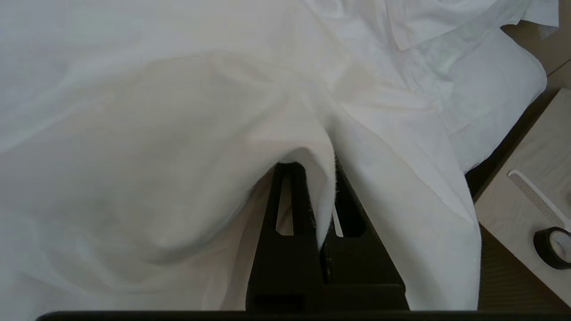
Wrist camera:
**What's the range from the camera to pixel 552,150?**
Around 56.4 cm

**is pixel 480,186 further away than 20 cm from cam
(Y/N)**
Y

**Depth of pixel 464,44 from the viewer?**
Around 44.7 cm

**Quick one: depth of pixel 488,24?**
Around 49.3 cm

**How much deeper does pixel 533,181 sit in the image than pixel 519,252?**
Around 7.8 cm

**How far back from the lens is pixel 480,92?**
Around 45.4 cm

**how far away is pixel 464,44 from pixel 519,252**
Around 32.9 cm

